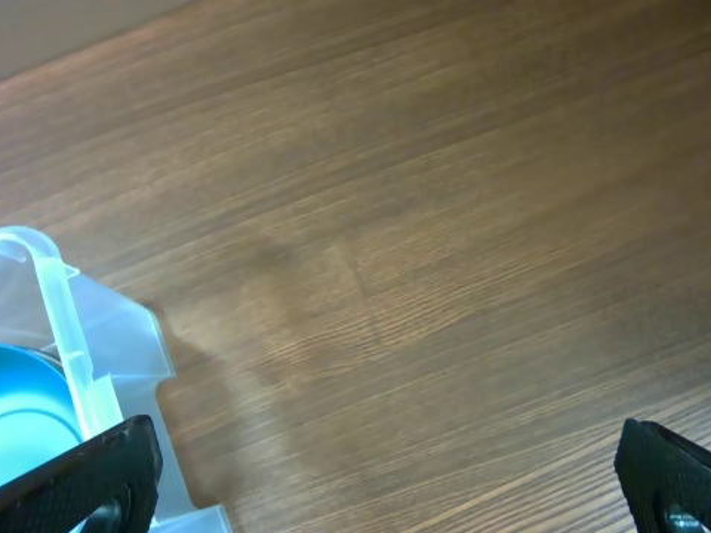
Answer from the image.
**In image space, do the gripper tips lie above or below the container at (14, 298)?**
Below

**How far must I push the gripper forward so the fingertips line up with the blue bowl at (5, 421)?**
20.5 centimetres

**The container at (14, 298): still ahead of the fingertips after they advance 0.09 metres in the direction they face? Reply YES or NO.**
YES

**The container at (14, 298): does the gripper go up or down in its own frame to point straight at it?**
Down

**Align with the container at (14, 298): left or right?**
Left

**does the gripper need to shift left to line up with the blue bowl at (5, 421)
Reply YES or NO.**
YES

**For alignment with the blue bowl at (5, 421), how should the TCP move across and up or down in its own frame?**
Left 30.1 centimetres / down 18.6 centimetres

